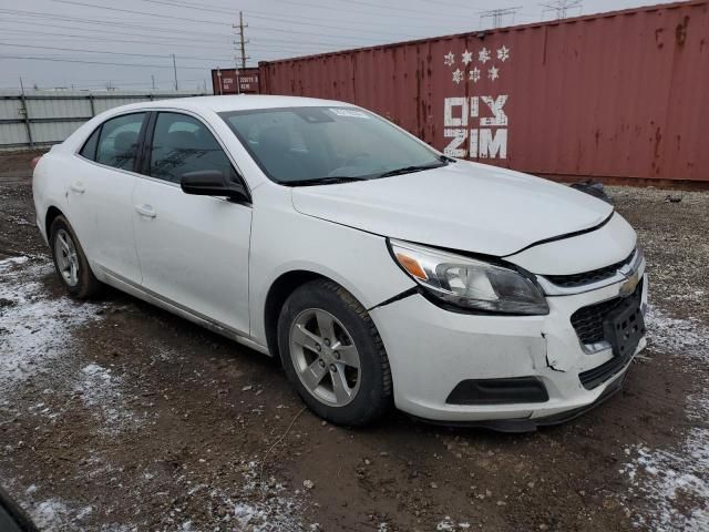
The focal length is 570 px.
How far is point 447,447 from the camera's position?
101 inches

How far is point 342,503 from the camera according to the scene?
2.25 metres

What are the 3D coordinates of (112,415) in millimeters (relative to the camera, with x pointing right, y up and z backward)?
(-1251, -770, -2943)

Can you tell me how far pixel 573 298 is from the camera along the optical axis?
7.42 ft

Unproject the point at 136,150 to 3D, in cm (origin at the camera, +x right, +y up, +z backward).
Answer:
(-144, 77, -378)

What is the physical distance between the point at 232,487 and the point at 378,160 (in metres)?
1.97

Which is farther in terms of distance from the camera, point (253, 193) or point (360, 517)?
point (253, 193)

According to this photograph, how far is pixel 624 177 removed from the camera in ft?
29.2

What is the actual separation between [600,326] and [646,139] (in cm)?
731

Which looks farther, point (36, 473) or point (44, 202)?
point (44, 202)

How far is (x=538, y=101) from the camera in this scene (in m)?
9.46

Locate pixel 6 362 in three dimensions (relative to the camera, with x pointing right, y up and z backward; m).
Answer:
(-2.16, -0.60, -3.54)

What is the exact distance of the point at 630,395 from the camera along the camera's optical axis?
9.67 feet

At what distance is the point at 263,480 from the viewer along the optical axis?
2400 millimetres

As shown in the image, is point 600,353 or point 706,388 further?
point 706,388

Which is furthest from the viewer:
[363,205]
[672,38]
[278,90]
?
[278,90]

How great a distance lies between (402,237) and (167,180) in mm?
1767

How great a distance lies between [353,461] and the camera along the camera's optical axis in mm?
2500

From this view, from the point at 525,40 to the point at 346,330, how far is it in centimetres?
849

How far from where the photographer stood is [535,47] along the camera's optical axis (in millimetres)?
9305

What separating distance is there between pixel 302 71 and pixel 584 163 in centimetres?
685

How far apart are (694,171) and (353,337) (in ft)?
25.5

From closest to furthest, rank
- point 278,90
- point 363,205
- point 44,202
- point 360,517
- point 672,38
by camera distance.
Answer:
point 360,517 < point 363,205 < point 44,202 < point 672,38 < point 278,90
